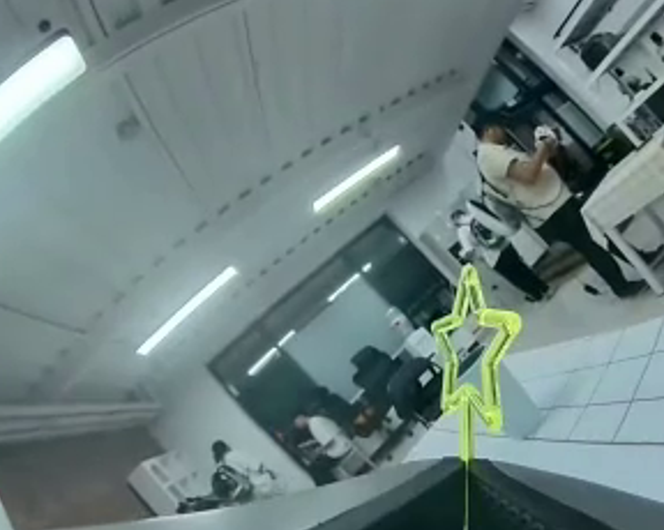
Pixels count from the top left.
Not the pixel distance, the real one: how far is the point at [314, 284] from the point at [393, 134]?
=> 2.12 meters
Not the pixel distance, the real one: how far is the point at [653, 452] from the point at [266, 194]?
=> 3.49 meters
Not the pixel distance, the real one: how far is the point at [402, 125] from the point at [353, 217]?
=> 1.51 meters
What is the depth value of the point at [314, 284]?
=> 4.76 meters
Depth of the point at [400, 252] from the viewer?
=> 4.72 meters
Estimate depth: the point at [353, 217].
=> 5.00 meters
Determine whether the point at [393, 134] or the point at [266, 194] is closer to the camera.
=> The point at [266, 194]
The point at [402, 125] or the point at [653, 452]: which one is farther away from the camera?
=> The point at [402, 125]
